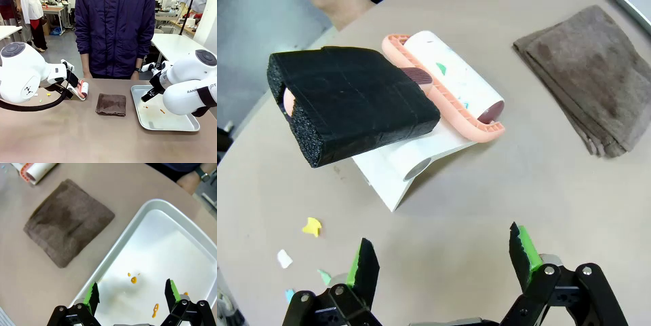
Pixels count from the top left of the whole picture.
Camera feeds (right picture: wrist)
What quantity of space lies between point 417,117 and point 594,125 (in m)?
0.197

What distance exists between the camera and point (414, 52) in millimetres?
193

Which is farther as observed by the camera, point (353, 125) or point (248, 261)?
point (248, 261)

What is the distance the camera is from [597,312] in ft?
0.208

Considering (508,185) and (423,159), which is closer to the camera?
(423,159)

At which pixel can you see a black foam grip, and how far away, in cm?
[353,102], 11.5 cm

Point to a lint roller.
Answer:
(451, 85)

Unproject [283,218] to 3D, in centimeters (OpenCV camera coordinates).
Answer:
(-19.2, 5.2, 25.8)

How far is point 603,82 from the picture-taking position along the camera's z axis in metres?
0.224

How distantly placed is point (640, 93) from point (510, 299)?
29.2 cm

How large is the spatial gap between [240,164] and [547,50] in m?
0.431

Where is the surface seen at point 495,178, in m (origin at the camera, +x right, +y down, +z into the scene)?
(0.055, 0.003, 0.235)

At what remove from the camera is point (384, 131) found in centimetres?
11.9

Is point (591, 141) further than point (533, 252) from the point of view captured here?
Yes

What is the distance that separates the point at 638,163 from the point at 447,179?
0.224 meters

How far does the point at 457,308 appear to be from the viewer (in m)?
0.226

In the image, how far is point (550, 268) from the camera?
9.2 centimetres

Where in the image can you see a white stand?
(393, 176)

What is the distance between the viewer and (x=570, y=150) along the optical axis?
0.229m

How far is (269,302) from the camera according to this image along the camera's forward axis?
0.250 metres
